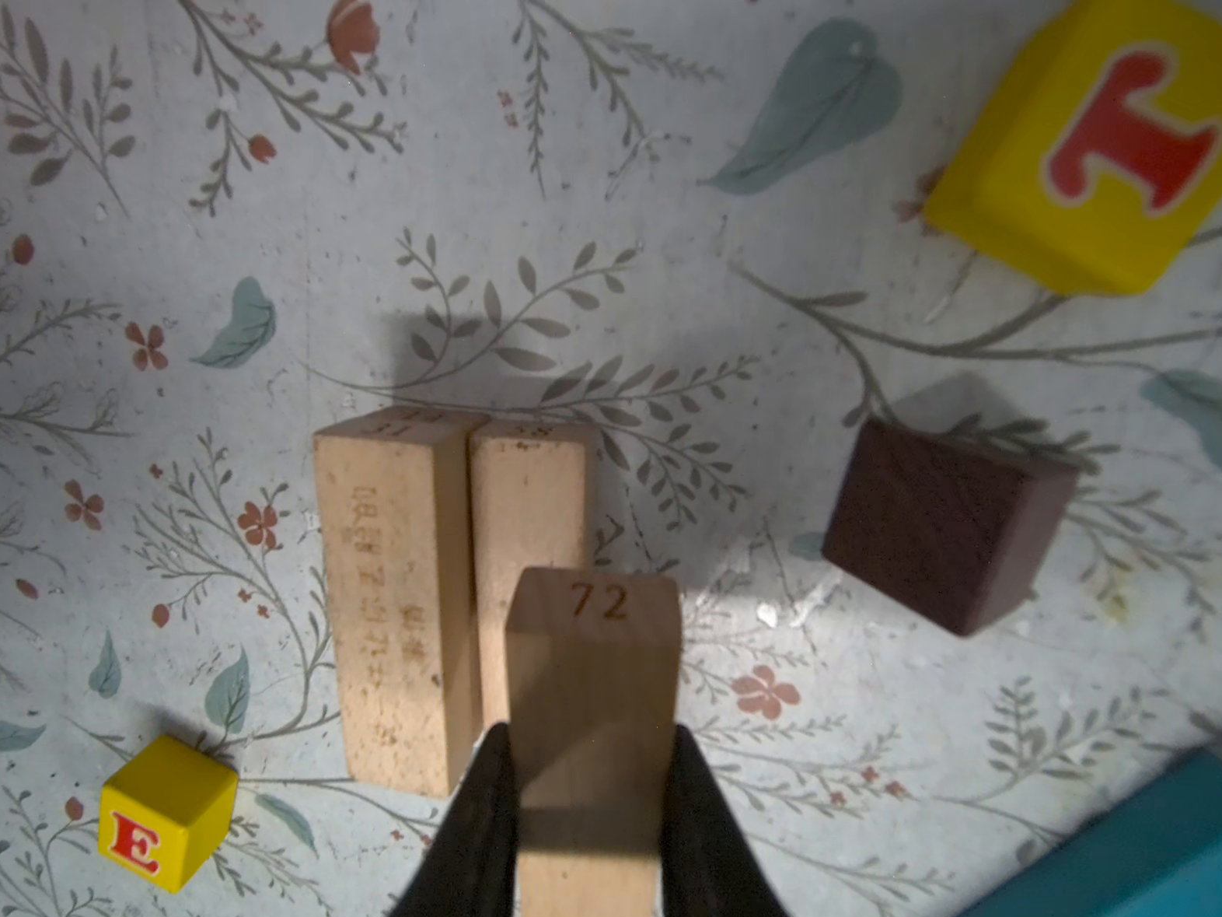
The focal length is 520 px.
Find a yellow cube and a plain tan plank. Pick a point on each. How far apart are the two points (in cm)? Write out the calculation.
Yellow cube: pixel (171, 795), depth: about 15.5 cm
Plain tan plank: pixel (389, 458), depth: about 9.4 cm
Difference across the image: about 12.9 cm
Depth difference = 15.5 - 9.4 = 6.1 cm
Distance = sqrt(difference across the image^2 + depth difference^2) = sqrt(12.9^2 + 6.1^2) = 14.3 cm
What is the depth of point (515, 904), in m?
0.06
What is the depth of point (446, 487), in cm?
9.8
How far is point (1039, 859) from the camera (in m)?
0.12
